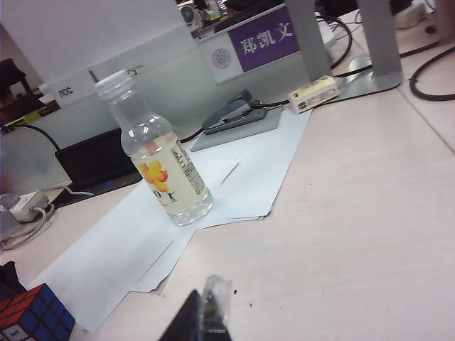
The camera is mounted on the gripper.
- which direction should the robot hand go, and how much, to face the cube seen at x=28, y=315 straight on
1. left: 0.185 metres, then up: 0.194 metres 2. right: 0.185 metres, then down: 0.194 metres 3. left: 0.185 metres, then down: 0.194 metres 4. right: 0.185 metres, then up: 0.194 metres
- 3
